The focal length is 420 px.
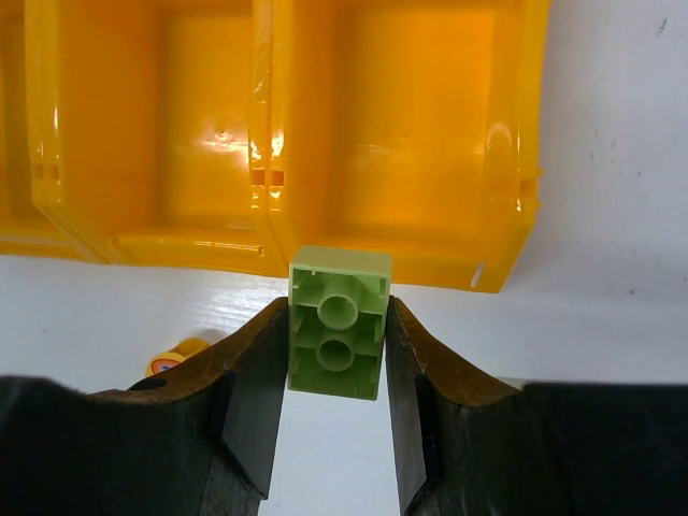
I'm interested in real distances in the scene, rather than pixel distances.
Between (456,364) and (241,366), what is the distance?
0.044 meters

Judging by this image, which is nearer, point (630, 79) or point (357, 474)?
point (630, 79)

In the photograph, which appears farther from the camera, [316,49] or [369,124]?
[369,124]

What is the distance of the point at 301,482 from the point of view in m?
0.300

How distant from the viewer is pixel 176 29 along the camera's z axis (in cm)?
27.2

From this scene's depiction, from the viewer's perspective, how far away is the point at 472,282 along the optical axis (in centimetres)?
22.9

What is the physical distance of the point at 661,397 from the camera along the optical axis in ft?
0.109

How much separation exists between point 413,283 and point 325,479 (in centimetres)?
16.4

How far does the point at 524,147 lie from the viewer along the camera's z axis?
183 millimetres

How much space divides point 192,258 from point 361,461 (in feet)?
0.585

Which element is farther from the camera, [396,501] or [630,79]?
[396,501]

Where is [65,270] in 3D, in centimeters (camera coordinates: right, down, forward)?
(-21.3, 1.1, 30.9)

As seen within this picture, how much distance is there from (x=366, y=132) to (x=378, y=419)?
7.46 inches

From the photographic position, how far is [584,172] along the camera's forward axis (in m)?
0.249

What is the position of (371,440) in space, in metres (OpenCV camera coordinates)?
(0.013, 0.126, 0.288)

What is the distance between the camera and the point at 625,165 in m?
0.245

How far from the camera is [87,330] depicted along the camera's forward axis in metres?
0.312
